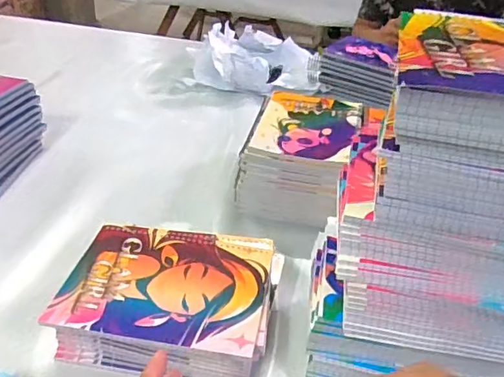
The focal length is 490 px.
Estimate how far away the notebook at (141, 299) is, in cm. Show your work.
Endpoints: (73, 270), (269, 300)
Actual span ≈ 20.3 cm
Span in pixels = √((269 − 73)² + (300 − 270)²) = 198 px
Depth = focal length × actual span ÷ span in pixels = 490 × 20.3 ÷ 198 = 50.2 cm
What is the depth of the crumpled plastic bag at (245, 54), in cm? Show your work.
Endpoints: (187, 50), (311, 60)
Actual span ≈ 28.8 cm
Span in pixels = √((311 − 187)² + (60 − 50)²) = 124 px
Depth = focal length × actual span ÷ span in pixels = 490 × 28.8 ÷ 124 = 113.8 cm
